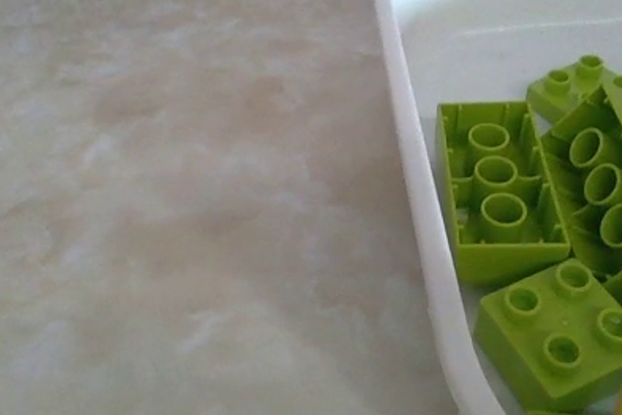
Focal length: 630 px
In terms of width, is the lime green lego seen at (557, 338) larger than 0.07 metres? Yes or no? no
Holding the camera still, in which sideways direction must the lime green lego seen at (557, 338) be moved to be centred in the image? left
